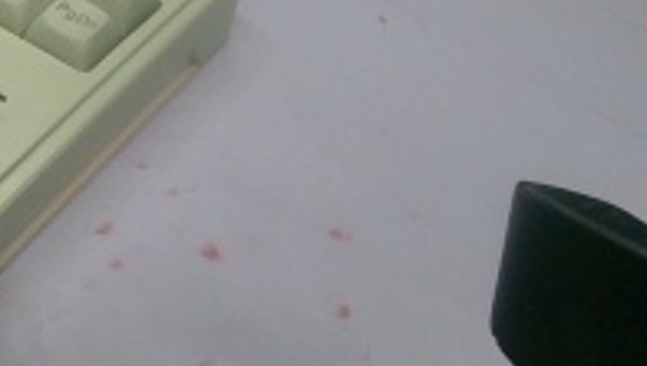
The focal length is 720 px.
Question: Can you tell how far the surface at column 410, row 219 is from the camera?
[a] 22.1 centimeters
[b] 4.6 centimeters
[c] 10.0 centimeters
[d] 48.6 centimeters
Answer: [a]

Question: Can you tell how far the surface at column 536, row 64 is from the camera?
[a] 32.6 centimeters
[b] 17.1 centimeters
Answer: [a]

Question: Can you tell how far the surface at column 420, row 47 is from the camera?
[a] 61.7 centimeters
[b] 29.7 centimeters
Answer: [b]

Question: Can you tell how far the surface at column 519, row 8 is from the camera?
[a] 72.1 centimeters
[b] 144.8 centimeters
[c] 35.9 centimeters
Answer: [c]

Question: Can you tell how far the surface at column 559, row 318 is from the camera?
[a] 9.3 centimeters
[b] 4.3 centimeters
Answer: [a]

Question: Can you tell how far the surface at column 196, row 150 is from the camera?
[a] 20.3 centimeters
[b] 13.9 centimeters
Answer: [a]

